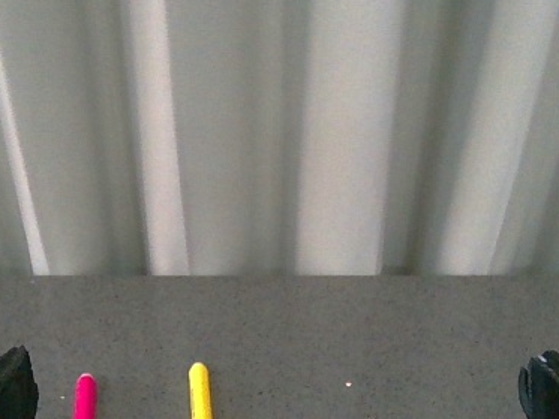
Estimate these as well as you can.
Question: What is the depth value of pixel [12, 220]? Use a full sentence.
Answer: From the viewpoint of this photo, pixel [12, 220] is 62.9 centimeters away.

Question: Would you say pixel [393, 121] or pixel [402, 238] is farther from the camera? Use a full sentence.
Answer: In terms of distance to the camera, between pixel [393, 121] and pixel [402, 238] the larger belongs to pixel [402, 238].

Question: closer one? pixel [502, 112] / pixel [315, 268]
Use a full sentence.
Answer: Measured from the camera, the closer of pixel [502, 112] and pixel [315, 268] is pixel [502, 112].

